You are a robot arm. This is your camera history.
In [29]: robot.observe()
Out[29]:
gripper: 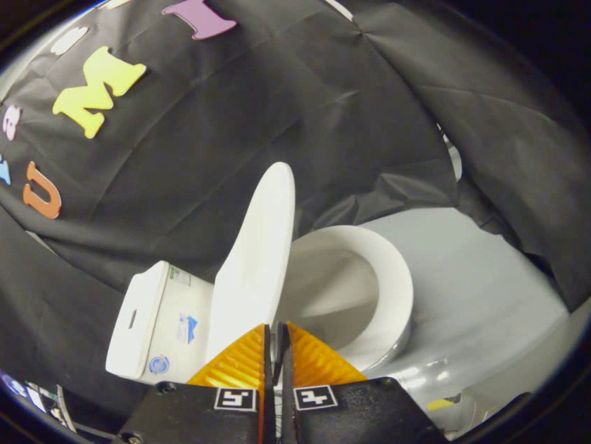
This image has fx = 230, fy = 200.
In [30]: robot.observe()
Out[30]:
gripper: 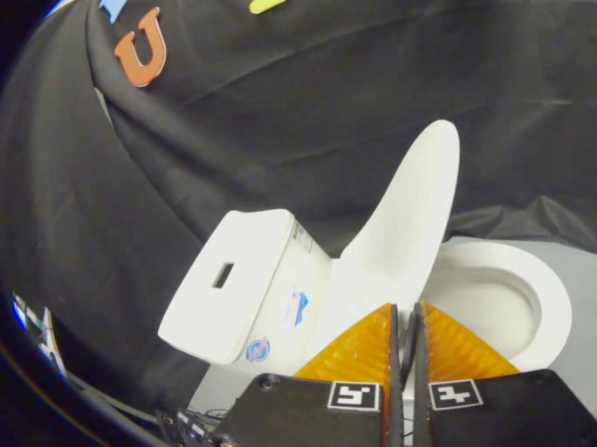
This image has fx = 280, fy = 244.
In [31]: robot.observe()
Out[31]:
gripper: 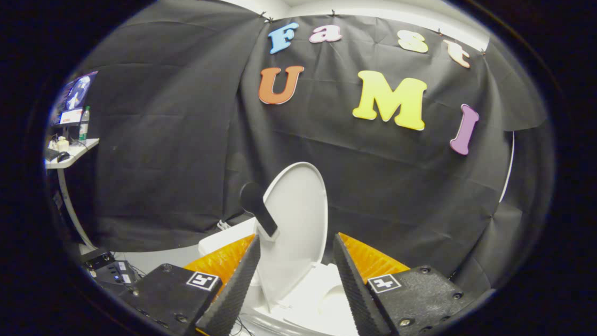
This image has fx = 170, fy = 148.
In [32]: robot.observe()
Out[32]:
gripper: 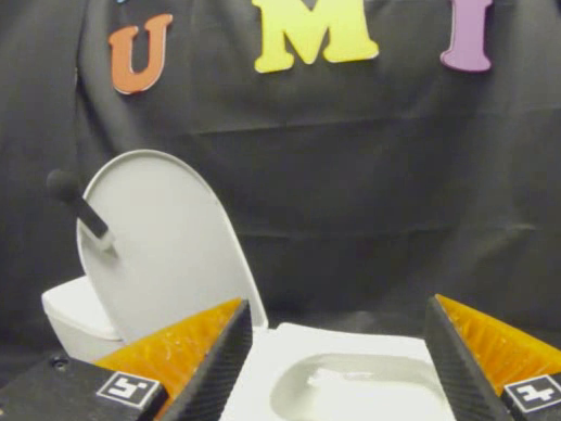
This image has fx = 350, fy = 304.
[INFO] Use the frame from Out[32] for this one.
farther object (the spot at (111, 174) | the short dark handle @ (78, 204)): the spot at (111, 174)
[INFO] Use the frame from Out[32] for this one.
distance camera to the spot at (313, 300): 50.3in
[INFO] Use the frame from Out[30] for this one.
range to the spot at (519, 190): 31.4in
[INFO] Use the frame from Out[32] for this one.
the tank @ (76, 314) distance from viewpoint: 17.5in
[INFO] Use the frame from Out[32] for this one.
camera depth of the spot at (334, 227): 45.0in
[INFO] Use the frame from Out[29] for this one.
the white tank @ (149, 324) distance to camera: 14.3in
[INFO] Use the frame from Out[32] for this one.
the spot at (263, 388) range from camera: 19.4in
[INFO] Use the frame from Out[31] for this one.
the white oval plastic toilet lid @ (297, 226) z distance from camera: 15.4in
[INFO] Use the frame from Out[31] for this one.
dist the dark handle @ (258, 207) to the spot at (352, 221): 36.0in
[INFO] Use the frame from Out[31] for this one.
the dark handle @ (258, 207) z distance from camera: 9.4in
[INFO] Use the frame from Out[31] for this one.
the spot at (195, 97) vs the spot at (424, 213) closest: the spot at (424, 213)
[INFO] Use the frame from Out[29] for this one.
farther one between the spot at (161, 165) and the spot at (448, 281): the spot at (161, 165)
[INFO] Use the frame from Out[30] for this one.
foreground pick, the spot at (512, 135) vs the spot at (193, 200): the spot at (512, 135)
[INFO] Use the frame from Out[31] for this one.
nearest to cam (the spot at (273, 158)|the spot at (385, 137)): the spot at (385, 137)
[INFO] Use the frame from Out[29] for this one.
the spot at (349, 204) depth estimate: 42.4in
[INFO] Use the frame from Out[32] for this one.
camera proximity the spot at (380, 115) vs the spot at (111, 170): the spot at (111, 170)
